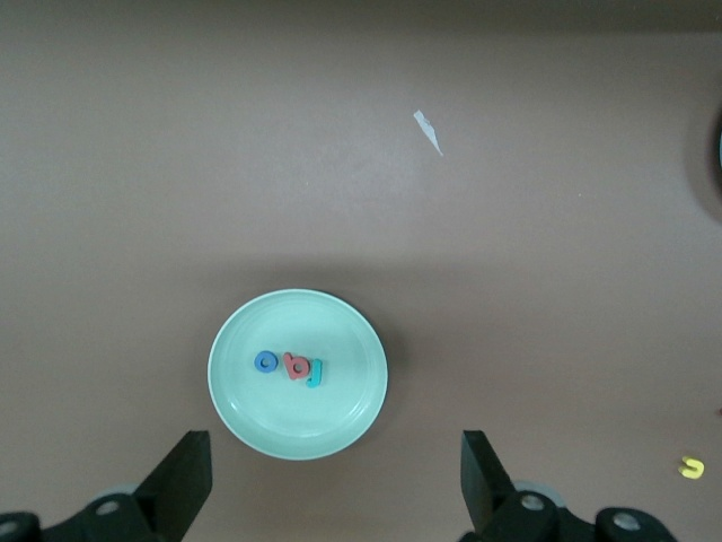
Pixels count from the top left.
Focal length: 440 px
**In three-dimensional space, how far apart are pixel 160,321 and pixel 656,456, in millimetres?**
620 millimetres

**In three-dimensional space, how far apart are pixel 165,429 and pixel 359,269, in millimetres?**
301 millimetres

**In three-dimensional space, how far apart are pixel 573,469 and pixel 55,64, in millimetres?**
750 millimetres

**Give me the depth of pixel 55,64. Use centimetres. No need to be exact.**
46 centimetres

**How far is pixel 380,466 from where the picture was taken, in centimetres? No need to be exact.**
53 centimetres

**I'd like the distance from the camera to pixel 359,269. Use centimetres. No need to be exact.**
50 centimetres

